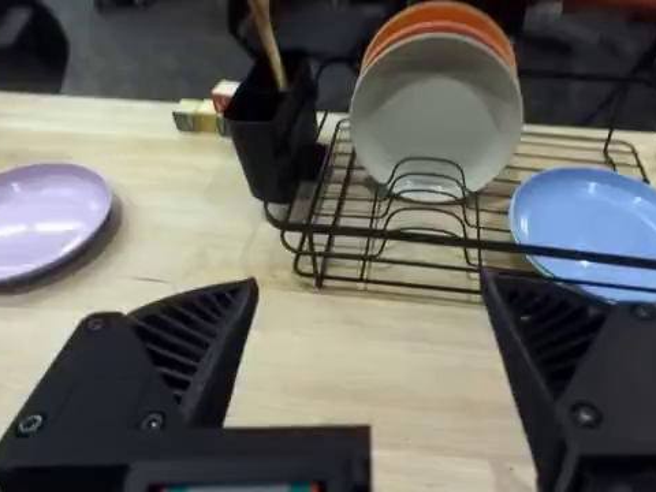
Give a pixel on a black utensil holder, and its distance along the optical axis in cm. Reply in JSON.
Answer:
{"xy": [272, 130], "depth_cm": 44.5}

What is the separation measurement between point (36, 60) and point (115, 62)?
1.547 meters

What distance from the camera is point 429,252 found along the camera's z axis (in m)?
0.502

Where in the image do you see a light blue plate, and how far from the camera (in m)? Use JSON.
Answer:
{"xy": [610, 234], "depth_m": 0.472}

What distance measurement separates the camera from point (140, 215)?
56.0cm

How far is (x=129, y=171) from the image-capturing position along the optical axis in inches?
24.15

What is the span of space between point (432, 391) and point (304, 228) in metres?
0.166

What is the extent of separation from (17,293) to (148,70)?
2519mm

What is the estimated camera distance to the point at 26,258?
1.694 feet

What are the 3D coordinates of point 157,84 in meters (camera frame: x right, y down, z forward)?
(-0.867, -0.832, 2.615)

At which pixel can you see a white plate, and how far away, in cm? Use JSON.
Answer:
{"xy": [436, 105], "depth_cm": 51.3}

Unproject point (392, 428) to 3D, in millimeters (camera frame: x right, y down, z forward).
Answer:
(50, 139, 380)

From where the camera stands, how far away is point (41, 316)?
0.470 meters

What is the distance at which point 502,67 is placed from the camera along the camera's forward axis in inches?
18.27

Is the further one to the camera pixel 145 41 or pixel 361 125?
pixel 145 41

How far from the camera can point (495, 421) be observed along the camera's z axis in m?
0.379

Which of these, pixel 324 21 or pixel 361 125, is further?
pixel 324 21

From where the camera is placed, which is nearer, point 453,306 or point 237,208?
point 453,306

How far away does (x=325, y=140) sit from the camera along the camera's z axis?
2.123 ft

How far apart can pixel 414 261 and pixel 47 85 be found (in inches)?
53.77
